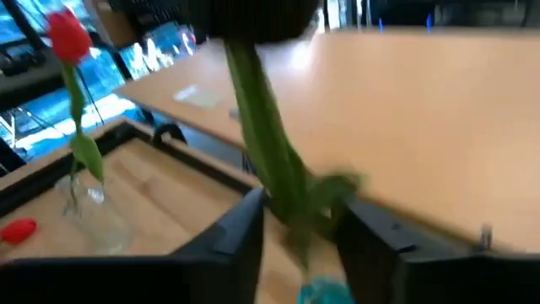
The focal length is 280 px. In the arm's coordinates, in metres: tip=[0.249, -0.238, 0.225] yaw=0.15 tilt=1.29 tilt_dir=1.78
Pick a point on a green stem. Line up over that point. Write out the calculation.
Green stem: pixel (269, 160)
Where the gripper would land: (301, 199)
Error right in the image ≈ -0.010 m
Error up in the image ≈ 0.007 m
Image right, in the arm's axes = (cos(yaw), sin(yaw)) = (cos(0.15), sin(0.15)) = (0.989, 0.149)
Image up, in the arm's axes = (-sin(yaw), cos(yaw)) = (-0.149, 0.989)
Move = error right * image right + error up * image up = -0.010 * (0.989, 0.149) + 0.007 * (-0.149, 0.989) = (-0.011, 0.005) m
New position = tip + move = (0.249, -0.238) + (-0.011, 0.005) = (0.238, -0.233) m
Length of the move = sqrt((-0.011)^2 + 0.005^2) = 0.012 m
Already lined up (within 0.02 m)? 0.012 < 0.02, so yes
